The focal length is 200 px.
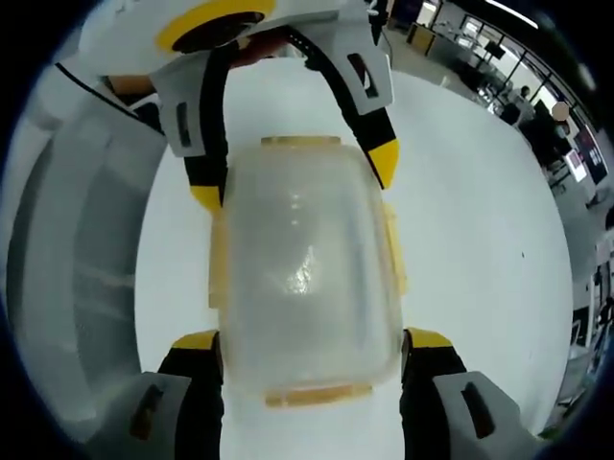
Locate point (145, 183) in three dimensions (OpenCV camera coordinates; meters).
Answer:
(-0.235, -0.074, 0.213)

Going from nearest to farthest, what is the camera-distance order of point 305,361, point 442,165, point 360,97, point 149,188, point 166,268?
point 360,97
point 305,361
point 166,268
point 149,188
point 442,165

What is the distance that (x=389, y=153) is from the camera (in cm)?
11.0

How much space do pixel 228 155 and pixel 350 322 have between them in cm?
22.4

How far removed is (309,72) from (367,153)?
1.130 feet

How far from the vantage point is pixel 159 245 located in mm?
179

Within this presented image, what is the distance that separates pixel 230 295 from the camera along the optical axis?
0.470ft

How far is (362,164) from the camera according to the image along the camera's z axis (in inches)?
6.97

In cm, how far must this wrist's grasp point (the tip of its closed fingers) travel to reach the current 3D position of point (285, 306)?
3.5

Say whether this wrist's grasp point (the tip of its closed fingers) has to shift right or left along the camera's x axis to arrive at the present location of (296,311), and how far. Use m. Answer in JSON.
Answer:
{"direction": "left", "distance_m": 0.021}

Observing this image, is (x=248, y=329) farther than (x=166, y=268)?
No

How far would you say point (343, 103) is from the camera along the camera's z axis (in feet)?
0.29

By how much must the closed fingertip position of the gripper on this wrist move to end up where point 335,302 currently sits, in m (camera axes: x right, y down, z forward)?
(0.008, -0.004, 0.021)

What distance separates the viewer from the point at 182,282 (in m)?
0.17

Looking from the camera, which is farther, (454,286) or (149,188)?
(149,188)

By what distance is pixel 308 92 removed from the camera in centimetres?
27.9

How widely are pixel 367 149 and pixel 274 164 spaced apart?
94 millimetres

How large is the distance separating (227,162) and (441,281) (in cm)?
28.5

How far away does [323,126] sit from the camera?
0.819ft

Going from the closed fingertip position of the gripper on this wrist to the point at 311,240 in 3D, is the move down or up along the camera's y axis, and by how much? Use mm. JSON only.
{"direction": "up", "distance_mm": 51}

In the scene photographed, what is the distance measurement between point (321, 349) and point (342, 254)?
77 millimetres

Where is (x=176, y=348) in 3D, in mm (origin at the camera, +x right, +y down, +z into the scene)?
(-64, 54, 70)

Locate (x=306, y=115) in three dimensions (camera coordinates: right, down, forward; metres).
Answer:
(-0.005, -0.172, 0.255)

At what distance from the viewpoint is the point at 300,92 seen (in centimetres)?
27.8

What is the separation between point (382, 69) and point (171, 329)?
0.26m

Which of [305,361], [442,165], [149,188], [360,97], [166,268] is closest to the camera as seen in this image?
[360,97]

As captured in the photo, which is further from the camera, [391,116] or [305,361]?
[391,116]
